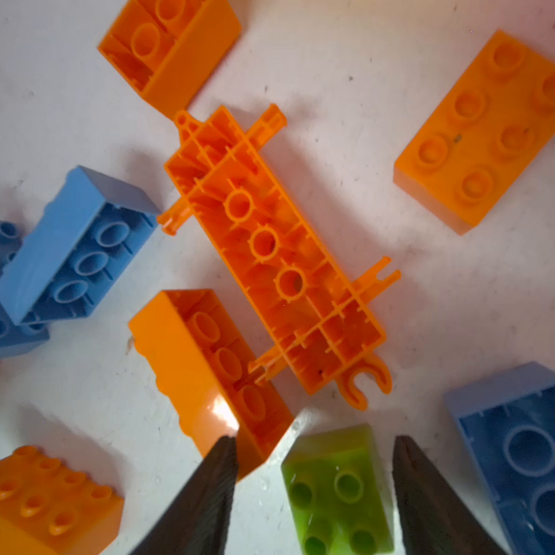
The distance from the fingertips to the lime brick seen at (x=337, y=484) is 1.7 centimetres.
